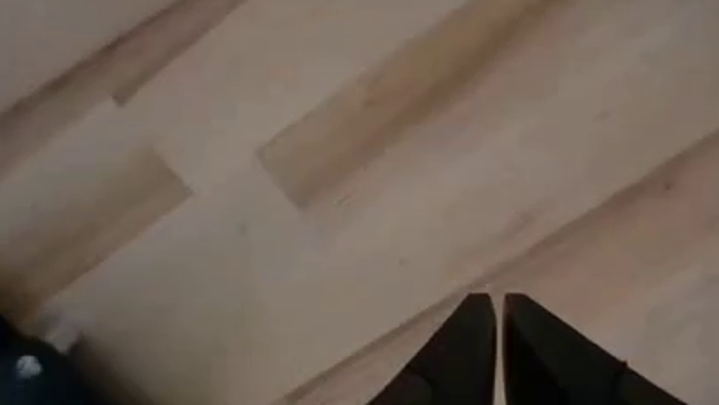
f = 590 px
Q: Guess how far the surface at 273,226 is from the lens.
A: roughly 238 mm
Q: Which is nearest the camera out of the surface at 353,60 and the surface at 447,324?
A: the surface at 447,324
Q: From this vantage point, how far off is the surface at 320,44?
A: roughly 214 mm
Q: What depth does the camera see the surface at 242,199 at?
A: roughly 235 mm
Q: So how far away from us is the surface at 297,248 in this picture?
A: roughly 239 mm
